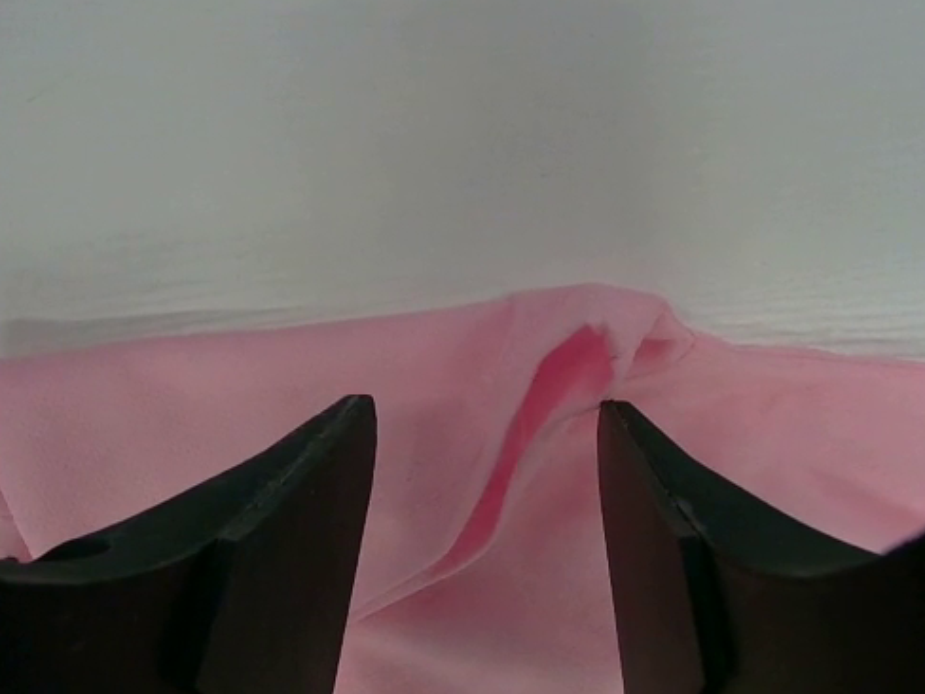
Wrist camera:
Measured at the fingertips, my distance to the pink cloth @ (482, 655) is 6 centimeters.
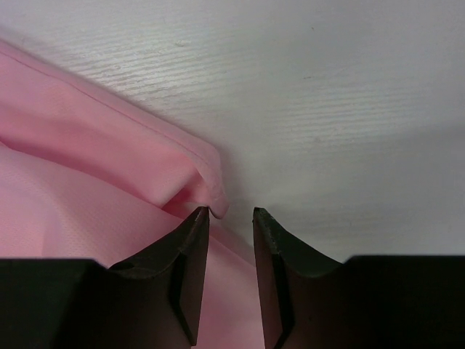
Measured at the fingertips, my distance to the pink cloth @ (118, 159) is 7 centimeters.
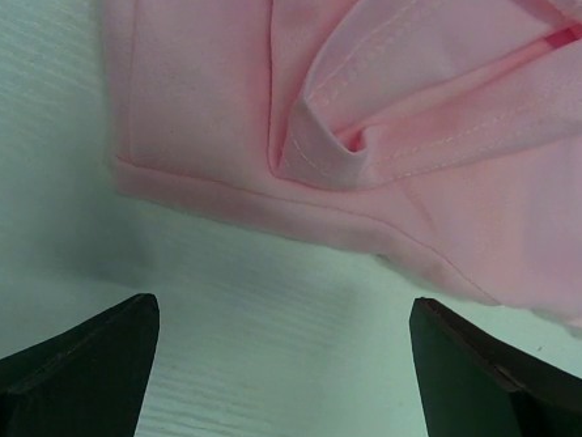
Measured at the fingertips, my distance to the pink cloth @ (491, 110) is 9 centimeters.
